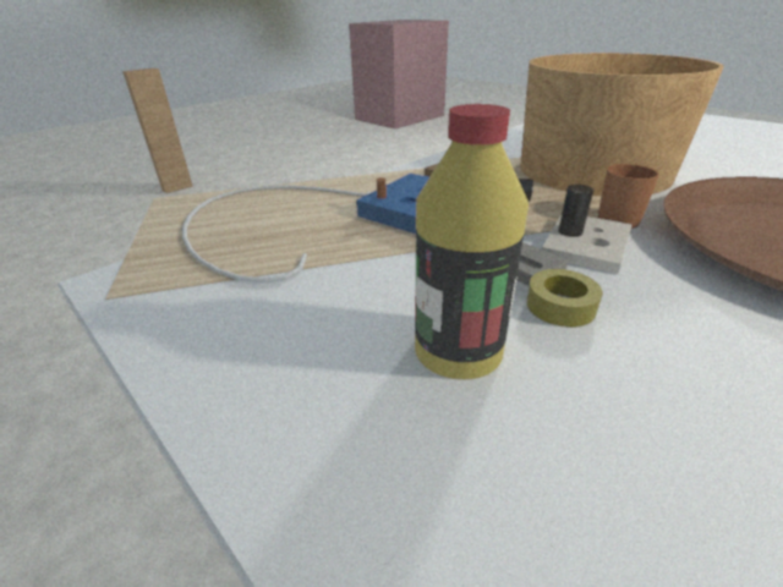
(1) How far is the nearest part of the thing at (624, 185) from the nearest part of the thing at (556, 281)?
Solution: 5.4 inches.
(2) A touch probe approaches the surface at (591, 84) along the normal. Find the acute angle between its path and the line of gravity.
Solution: 87°.
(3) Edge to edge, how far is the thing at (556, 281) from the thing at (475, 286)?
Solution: 1.6 inches.
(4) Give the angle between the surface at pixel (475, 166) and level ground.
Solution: 60°.
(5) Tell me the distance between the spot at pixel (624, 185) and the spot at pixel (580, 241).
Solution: 3.1 inches.
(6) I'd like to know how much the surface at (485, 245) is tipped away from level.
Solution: 90°.
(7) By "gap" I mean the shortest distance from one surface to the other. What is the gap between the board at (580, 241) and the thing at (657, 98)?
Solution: 3.5 inches.
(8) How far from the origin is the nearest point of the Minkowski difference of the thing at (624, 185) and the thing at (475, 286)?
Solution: 8.8 inches.
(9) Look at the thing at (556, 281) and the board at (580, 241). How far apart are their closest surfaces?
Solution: 1.7 inches.
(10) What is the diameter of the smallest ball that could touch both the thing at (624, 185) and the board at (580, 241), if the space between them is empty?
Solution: 0.3 inches.
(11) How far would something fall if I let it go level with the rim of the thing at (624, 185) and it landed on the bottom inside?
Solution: 2.0 inches.
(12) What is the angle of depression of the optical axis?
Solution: 34°.
